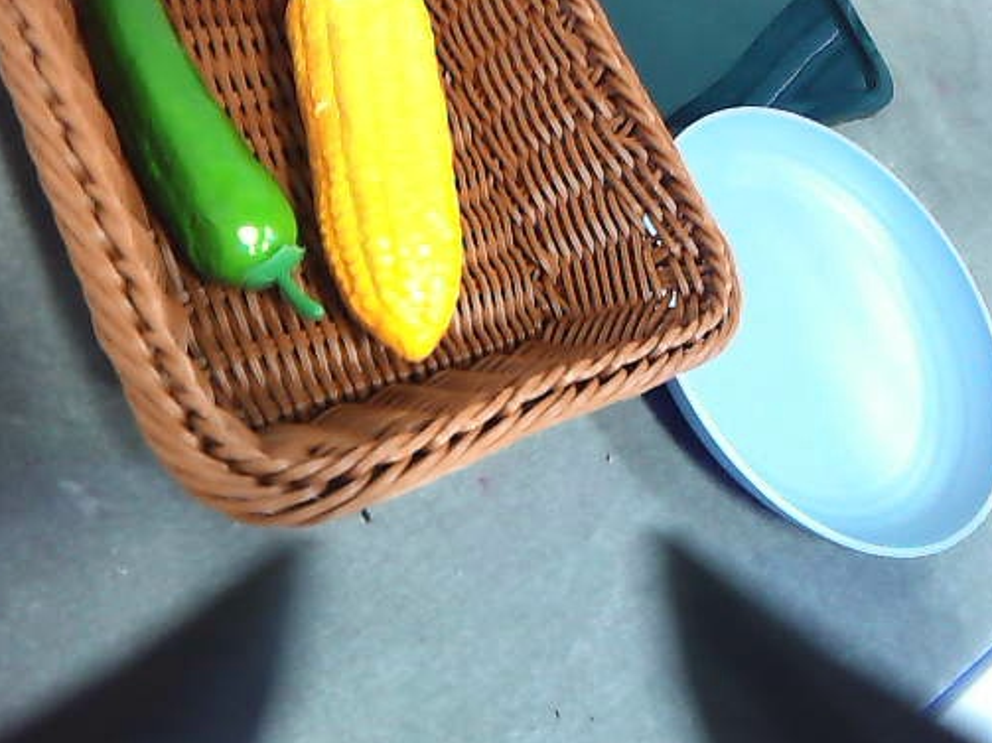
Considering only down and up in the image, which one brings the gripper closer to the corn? Up
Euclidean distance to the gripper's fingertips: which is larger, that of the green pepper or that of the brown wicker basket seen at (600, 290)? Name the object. The brown wicker basket
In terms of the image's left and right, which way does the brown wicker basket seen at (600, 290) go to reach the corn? Left
